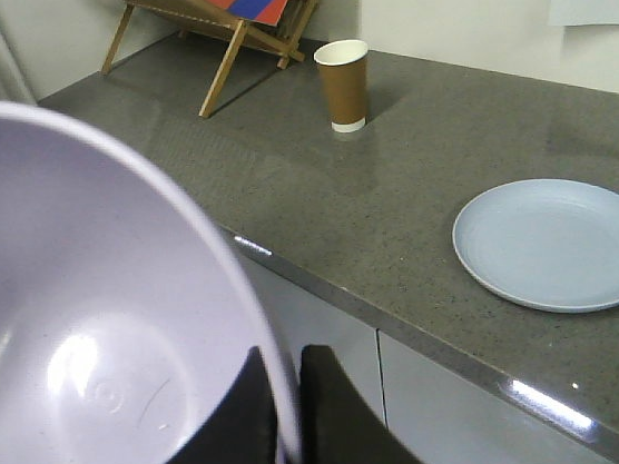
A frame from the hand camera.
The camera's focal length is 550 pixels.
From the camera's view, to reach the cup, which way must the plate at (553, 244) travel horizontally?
Left.

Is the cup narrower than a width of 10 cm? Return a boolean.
True

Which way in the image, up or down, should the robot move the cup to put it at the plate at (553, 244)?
Down.

